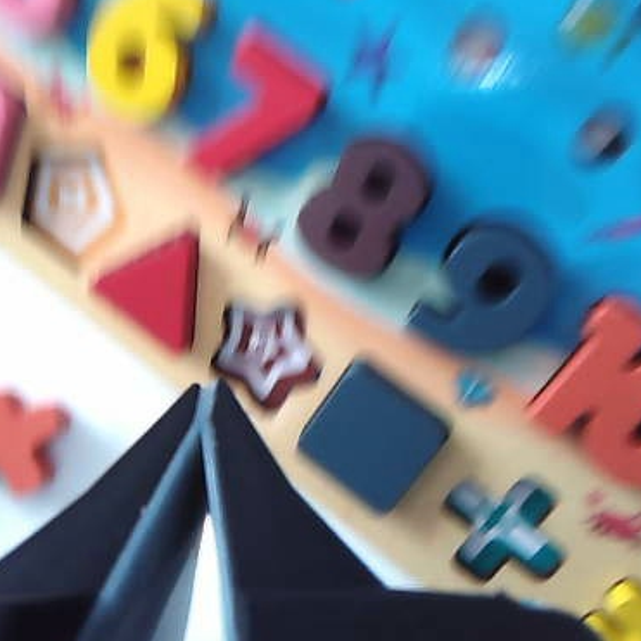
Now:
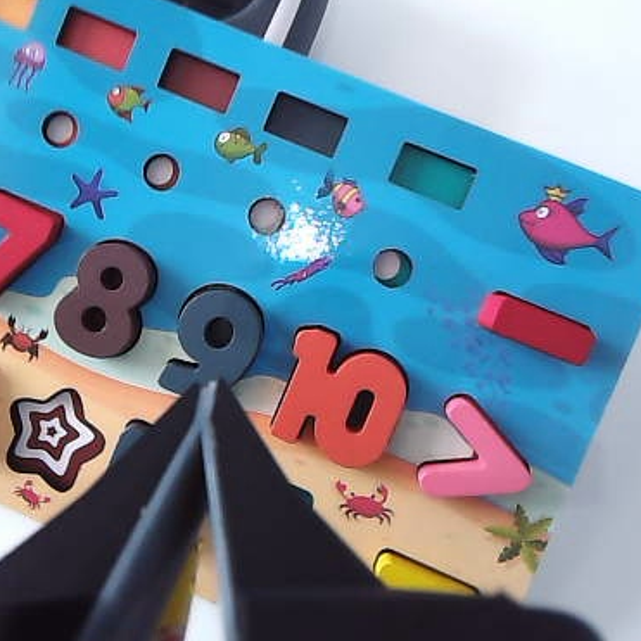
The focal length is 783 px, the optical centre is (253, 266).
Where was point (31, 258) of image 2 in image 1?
[282, 137]
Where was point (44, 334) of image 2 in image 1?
[279, 233]
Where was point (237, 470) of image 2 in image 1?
on the gripper
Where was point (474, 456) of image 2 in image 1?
out of view
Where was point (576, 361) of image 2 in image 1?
out of view
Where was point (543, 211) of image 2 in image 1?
out of view
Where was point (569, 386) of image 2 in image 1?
out of view
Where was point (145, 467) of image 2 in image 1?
on the gripper
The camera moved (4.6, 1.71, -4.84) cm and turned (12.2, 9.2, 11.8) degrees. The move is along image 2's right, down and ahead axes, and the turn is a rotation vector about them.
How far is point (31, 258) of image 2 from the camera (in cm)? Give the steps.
Same point in image 1: (282, 137)
Lens distortion: small
Corrected for the turn = (282, 137) rotated by (-12.2, -9.2, -11.8) degrees = (147, 314)
Disparity in x = 147 - 31 = 116 px
Pixels from centre = 147 - 253 = -106 px
Depth = (focal length × move right - pixels from centre × move ahead) / disparity = (783 × 4.6 - (-106) × (-4.84)) / 116 = (3601.8 - 513.04) / 116 = 3088.76 / 116 = 26.6 cm
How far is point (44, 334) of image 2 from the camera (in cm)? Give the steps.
Same point in image 1: (279, 233)
Lens distortion: small
Corrected for the turn = (279, 233) rotated by (-12.2, -9.2, -11.8) degrees = (163, 409)
Disparity in x = 163 - 44 = 119 px
Pixels from centre = 163 - 253 = -90 px
Depth = (focal length × move right - pixels from centre × move ahead) / disparity = (783 × 4.6 - (-90) × (-4.84)) / 119 = (3601.8 - 435.6) / 119 = 3166.2 / 119 = 26.6 cm
